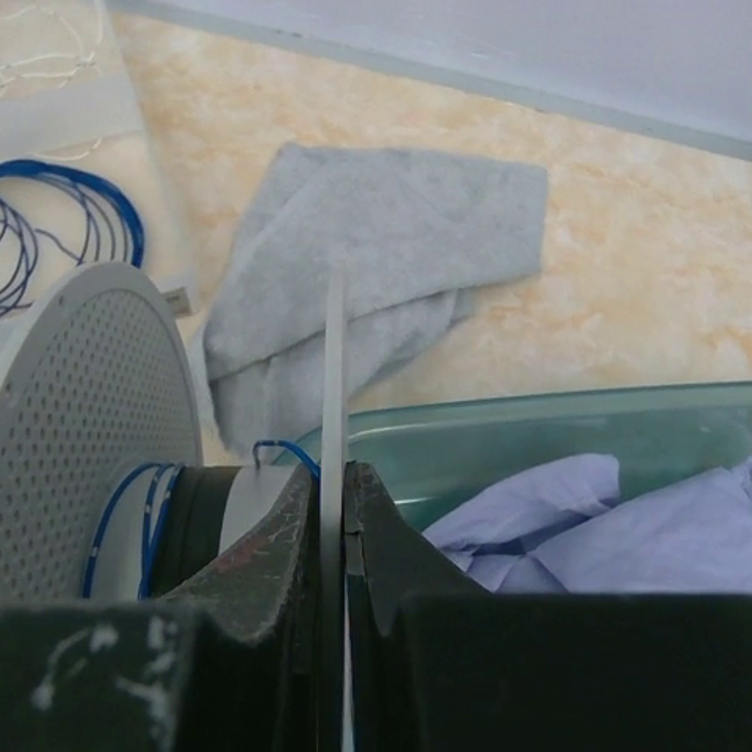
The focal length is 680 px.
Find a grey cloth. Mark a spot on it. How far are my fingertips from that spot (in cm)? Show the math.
Where the fingertips would meet: pixel (340, 474), depth ≈ 14.9 cm
Grey cloth: pixel (425, 218), depth ≈ 44.9 cm
Forward = object depth - fingertip depth = 44.9 - 14.9 = 30.0 cm
Right of the fingertips ≈ 4.8 cm
Down from the fingertips ≈ -12.8 cm
Total distance = √(forward² + right² + down²) = √(30.0² + 4.8² + (-12.8)²) = 33.0 cm
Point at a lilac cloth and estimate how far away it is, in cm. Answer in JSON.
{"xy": [702, 536], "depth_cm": 33.8}
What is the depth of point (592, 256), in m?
0.48
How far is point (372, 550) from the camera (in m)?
0.09
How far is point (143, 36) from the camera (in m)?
0.50
